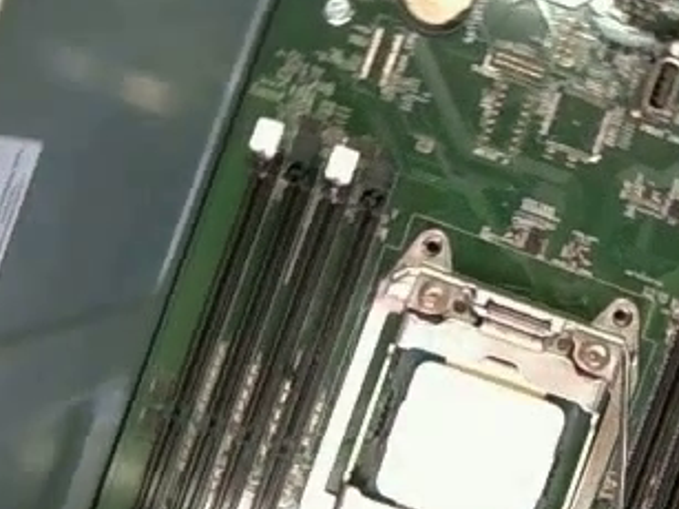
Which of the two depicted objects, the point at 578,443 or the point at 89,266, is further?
the point at 578,443

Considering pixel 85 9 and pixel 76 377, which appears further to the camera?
pixel 76 377

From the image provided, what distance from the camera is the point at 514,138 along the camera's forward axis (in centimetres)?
24.0

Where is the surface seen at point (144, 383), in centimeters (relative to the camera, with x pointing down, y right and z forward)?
(3.6, -5.3, 25.1)

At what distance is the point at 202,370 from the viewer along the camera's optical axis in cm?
24.7

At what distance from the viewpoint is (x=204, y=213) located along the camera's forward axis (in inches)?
9.72

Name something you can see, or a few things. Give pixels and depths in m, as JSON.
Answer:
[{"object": "socket", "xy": [512, 317], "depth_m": 0.235}]

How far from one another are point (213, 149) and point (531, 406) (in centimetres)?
11.0

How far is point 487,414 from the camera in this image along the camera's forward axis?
0.769ft

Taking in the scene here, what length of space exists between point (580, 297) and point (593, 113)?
0.169 feet

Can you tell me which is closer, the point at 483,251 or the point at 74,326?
the point at 74,326

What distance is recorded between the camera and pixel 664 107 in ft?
0.770

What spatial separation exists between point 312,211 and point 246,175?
0.021 m

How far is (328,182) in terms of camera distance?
0.778ft

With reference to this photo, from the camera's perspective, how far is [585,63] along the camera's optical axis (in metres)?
0.238

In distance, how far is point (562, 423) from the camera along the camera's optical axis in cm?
23.5

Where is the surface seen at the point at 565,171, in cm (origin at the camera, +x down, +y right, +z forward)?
(-2.3, 6.3, 23.9)

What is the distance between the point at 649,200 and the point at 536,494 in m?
0.087
